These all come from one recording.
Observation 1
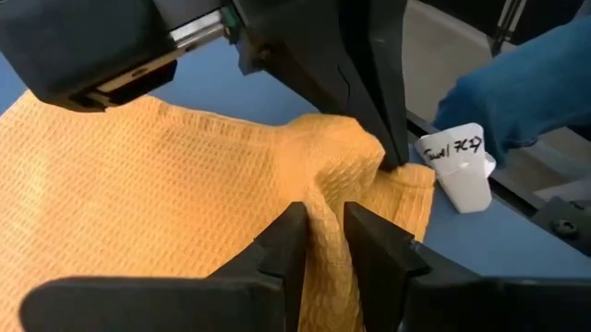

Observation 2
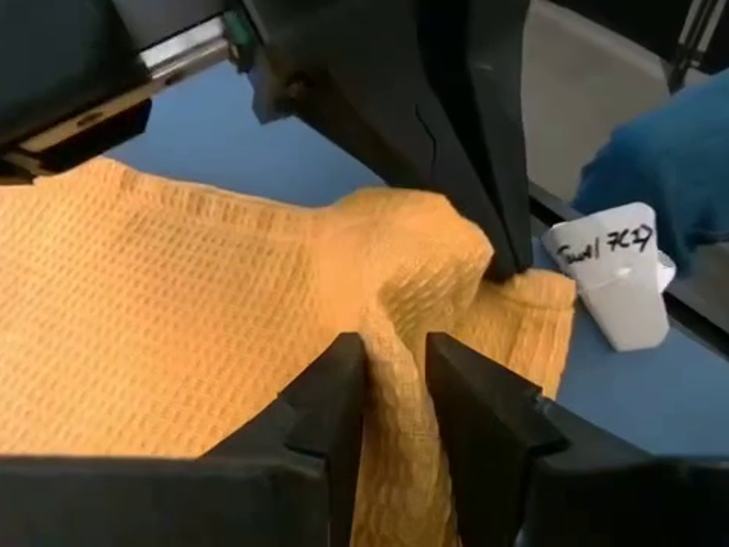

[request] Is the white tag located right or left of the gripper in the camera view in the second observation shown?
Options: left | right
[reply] right
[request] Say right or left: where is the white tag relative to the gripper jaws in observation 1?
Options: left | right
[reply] right
